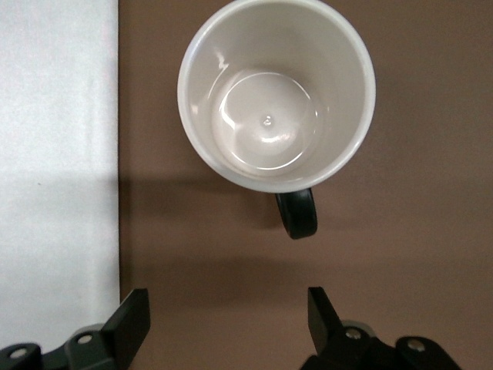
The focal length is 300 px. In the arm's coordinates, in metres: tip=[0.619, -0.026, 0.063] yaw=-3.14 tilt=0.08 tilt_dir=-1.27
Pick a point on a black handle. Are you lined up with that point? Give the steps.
Black handle: pixel (296, 204)
Spot straight below the gripper: (235, 258)
Gap right in the image ~ 0.040 m
Gap up in the image ~ 0.048 m
Image right, in the arm's axes = (cos(yaw), sin(yaw)) = (cos(-3.14), sin(-3.14)) = (-1.000, -0.002)
Image up, in the arm's axes = (-sin(yaw), cos(yaw)) = (0.002, -1.000)
Move = gap right * image right + gap up * image up = 0.040 * (-1.000, -0.002) + 0.048 * (0.002, -1.000) = (-0.040, -0.048) m
New position = tip + move = (0.619, -0.026) + (-0.040, -0.048) = (0.579, -0.074) m
Length of the move = sqrt((-0.040)**2 + (-0.048)**2) = 0.062 m
Lined up (within 0.02 m)? 0.062 >= 0.02, so no
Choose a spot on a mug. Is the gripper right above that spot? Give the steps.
Mug: pixel (276, 92)
Spot straight below the gripper: (235, 258)
Gap right in the image ~ 0.032 m
Gap up in the image ~ 0.128 m
Image right, in the arm's axes = (cos(yaw), sin(yaw)) = (cos(-3.14), sin(-3.14)) = (-1.000, -0.002)
Image up, in the arm's axes = (-sin(yaw), cos(yaw)) = (0.002, -1.000)
Move = gap right * image right + gap up * image up = 0.032 * (-1.000, -0.002) + 0.128 * (0.002, -1.000) = (-0.032, -0.128) m
New position = tip + move = (0.619, -0.026) + (-0.032, -0.128) = (0.587, -0.154) m
Length of the move = sqrt((-0.032)**2 + (-0.128)**2) = 0.132 m
Lined up (within 0.02 m)? 0.132 >= 0.02, so no
